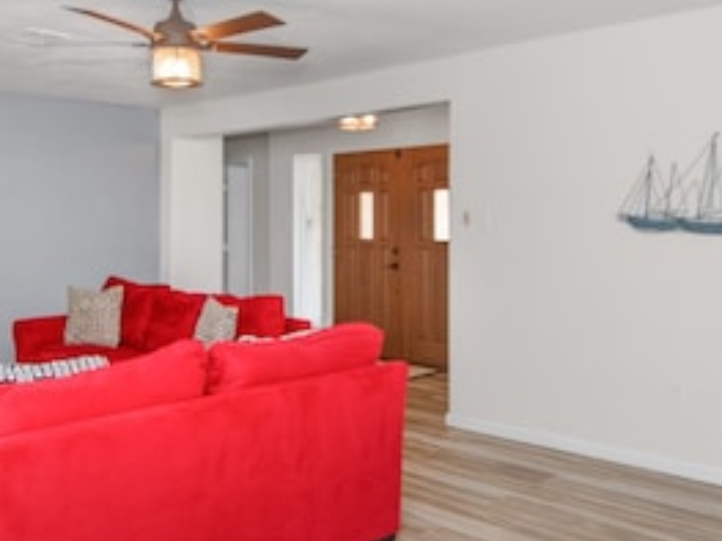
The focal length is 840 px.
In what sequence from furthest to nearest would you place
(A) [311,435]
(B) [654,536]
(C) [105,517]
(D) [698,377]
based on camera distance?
(D) [698,377], (B) [654,536], (A) [311,435], (C) [105,517]

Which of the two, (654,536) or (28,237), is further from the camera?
(28,237)

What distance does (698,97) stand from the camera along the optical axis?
4.43m

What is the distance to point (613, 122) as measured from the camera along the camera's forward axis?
4777 mm

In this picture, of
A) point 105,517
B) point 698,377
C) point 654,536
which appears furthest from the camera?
point 698,377

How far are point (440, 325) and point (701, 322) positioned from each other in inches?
126

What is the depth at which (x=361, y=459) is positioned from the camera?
11.2 feet

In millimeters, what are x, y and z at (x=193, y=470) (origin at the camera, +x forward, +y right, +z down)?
(2813, -550, 646)

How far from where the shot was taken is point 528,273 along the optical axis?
5240 mm

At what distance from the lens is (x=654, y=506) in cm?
417

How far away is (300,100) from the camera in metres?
6.60

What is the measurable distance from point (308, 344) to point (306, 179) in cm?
564

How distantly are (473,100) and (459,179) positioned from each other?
0.53m

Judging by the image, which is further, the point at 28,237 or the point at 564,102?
the point at 28,237

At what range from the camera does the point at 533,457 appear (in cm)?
498

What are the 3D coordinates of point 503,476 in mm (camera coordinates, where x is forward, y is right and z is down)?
(4615, 761, 1083)

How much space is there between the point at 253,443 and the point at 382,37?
2.80 meters

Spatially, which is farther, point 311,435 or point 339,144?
point 339,144

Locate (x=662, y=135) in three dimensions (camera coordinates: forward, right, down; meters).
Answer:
(4.59, 1.66, -0.75)

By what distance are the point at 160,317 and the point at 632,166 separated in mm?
3312

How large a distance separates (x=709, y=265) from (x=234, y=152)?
5900 mm

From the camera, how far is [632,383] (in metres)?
4.81

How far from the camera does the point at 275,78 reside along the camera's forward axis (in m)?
6.34
